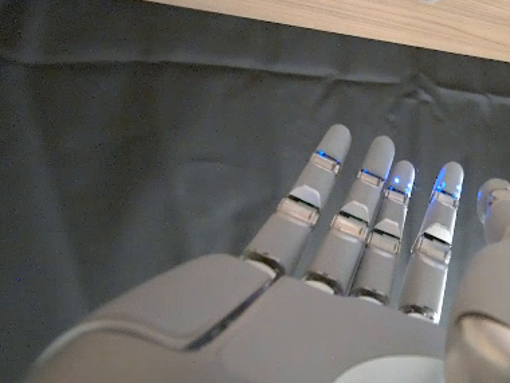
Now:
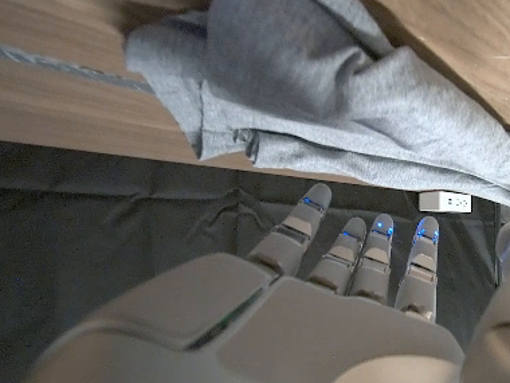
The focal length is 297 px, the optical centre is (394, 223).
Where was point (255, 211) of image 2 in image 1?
[433, 98]
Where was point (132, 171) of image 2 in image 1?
[326, 48]
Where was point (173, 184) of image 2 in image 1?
[361, 64]
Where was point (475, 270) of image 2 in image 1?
out of view
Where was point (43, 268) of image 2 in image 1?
[268, 148]
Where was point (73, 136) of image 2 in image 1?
out of view
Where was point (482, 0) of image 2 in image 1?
out of view
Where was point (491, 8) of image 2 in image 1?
out of view
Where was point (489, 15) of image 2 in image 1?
out of view
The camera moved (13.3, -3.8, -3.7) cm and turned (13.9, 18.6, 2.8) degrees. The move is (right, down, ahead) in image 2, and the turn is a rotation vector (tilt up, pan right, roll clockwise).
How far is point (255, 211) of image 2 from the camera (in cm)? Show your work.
In image 1: (433, 98)
Lens distortion: small, but non-square pixels can throw off triangulation
Depth ≈ 48.3 cm
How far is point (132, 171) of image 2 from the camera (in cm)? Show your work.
In image 1: (326, 48)
Lens distortion: small, but non-square pixels can throw off triangulation
Depth ≈ 38.1 cm
